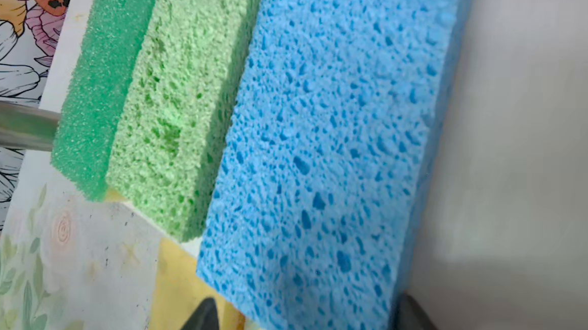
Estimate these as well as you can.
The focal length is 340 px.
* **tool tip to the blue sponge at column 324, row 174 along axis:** 2.5 cm
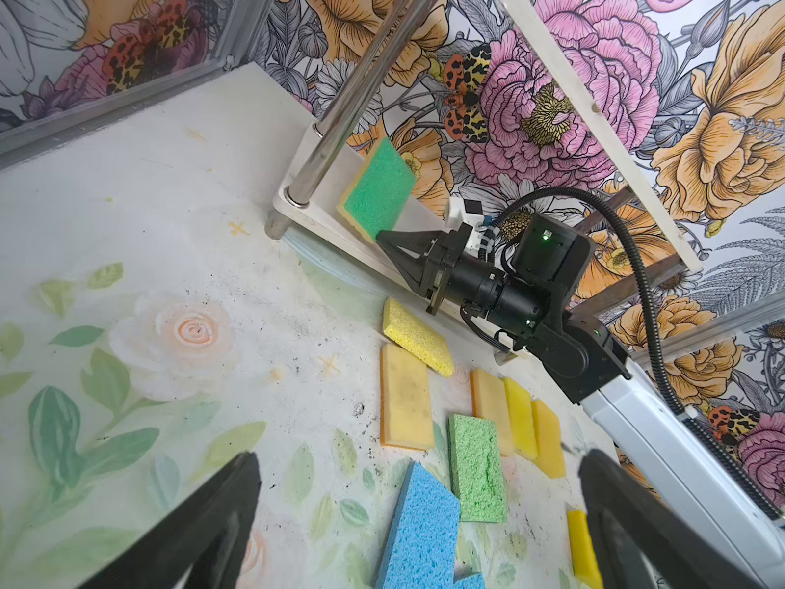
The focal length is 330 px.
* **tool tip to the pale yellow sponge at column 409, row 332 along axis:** 32.1 cm
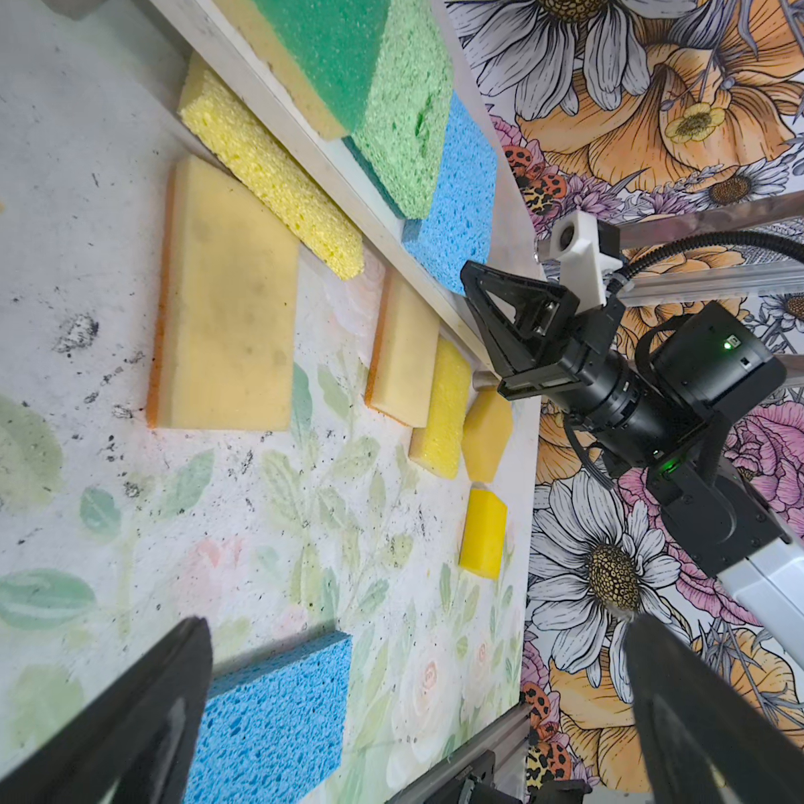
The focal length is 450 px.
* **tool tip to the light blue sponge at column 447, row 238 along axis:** 24.9 cm
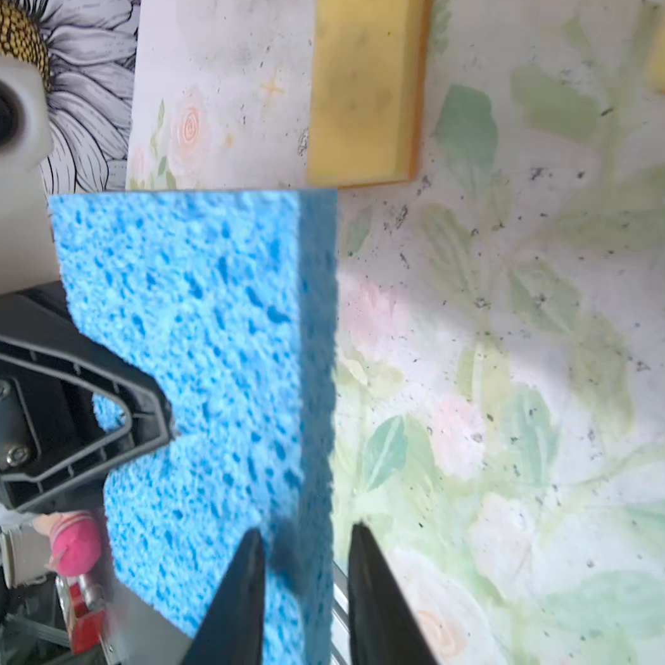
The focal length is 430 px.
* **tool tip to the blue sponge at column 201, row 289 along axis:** 2.1 cm
